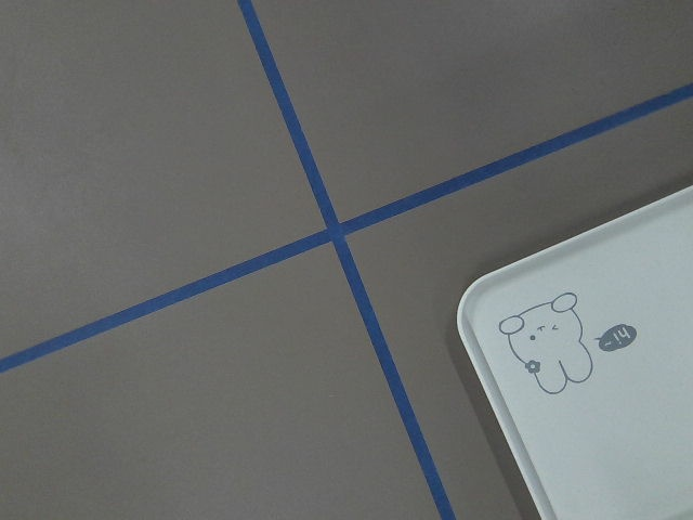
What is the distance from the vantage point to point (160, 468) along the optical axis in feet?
1.24

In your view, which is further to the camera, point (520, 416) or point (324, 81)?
point (324, 81)

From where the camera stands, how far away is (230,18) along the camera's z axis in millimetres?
396

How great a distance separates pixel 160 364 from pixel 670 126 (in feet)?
1.38

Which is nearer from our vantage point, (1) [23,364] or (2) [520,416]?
(2) [520,416]

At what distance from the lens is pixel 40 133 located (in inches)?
15.71

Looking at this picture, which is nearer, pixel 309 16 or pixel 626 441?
pixel 626 441

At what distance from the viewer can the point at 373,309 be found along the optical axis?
377mm

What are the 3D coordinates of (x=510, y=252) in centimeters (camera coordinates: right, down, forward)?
(12.1, -0.7, 37.3)

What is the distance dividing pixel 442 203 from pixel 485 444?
180 millimetres

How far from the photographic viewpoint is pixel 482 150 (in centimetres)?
37.9

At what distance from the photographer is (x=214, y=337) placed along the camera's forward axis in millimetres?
382

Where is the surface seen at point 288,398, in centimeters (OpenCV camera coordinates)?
(-4.4, 10.1, 37.6)

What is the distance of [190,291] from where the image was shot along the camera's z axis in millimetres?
385

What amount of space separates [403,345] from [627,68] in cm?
26.7

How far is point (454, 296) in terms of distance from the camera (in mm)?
374

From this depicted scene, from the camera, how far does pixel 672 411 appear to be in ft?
1.17

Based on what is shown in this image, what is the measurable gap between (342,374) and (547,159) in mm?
221

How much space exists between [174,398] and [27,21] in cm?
32.6

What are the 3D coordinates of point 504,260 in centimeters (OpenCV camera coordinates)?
(11.6, -0.2, 37.3)

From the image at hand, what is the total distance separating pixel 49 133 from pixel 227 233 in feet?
0.55
